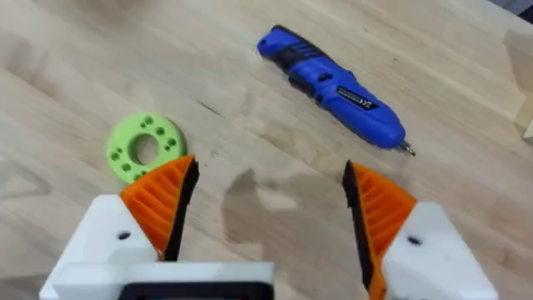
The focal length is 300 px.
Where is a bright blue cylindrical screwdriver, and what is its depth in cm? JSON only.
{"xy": [334, 83], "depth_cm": 35.1}
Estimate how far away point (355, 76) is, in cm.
39.3
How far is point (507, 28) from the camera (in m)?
0.403
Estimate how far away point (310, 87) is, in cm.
36.3
